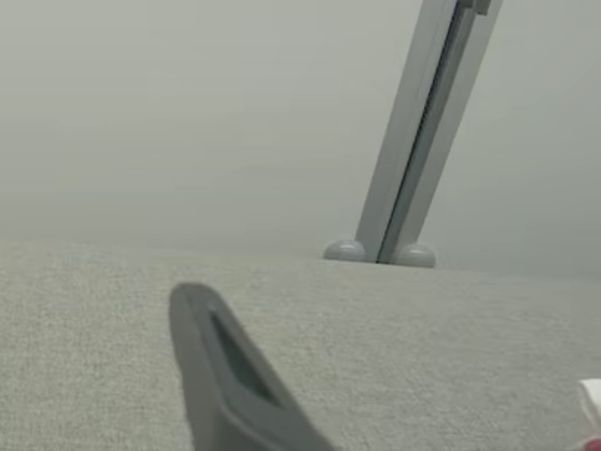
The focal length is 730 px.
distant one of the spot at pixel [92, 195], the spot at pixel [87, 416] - the spot at pixel [92, 195]
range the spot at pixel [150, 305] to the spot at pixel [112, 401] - 0.086 metres
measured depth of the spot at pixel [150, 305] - 0.375 metres
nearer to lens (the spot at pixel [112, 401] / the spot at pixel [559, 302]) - the spot at pixel [112, 401]
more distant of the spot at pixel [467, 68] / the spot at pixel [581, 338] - the spot at pixel [467, 68]
